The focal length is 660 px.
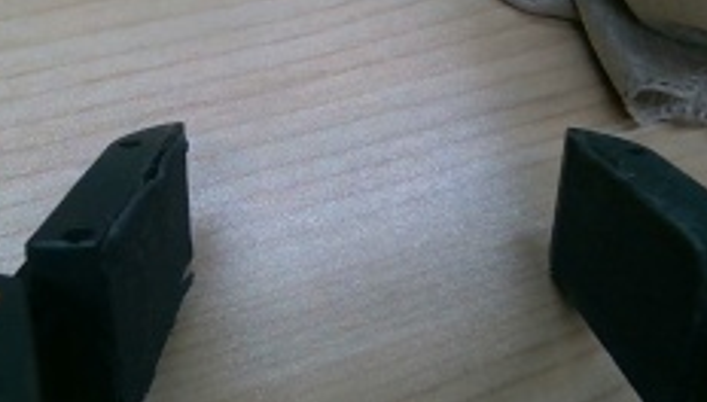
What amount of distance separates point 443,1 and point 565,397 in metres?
0.077

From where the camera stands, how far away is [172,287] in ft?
0.288

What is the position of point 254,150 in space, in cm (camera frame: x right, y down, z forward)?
(-1.8, -0.9, 11.6)

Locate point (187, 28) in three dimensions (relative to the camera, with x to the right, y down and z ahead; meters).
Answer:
(-0.033, -0.034, 0.127)

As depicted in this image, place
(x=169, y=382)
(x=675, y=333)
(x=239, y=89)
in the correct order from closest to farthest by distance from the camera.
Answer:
1. (x=675, y=333)
2. (x=169, y=382)
3. (x=239, y=89)

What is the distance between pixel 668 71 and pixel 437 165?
0.144 ft

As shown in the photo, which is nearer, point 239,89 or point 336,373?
point 336,373

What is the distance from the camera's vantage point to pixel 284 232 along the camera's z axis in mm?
110

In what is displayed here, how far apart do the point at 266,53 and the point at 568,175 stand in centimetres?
6.2

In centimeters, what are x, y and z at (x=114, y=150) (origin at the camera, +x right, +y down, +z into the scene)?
(-3.1, -0.6, 8.2)

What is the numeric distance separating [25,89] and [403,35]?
73 millimetres

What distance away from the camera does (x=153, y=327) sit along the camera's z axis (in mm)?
77

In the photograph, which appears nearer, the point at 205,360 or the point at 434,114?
the point at 205,360

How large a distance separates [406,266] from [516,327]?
0.019m

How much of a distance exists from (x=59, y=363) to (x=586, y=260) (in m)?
0.064

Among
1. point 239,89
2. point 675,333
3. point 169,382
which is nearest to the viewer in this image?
point 675,333

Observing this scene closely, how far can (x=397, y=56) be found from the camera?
12.7 centimetres

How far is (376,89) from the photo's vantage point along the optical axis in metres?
0.123

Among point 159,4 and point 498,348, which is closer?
point 498,348

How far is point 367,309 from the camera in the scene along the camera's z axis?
0.105 m

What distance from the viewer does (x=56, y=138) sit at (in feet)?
0.375

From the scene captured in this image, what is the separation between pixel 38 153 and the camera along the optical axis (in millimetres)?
113

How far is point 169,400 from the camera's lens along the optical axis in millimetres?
97
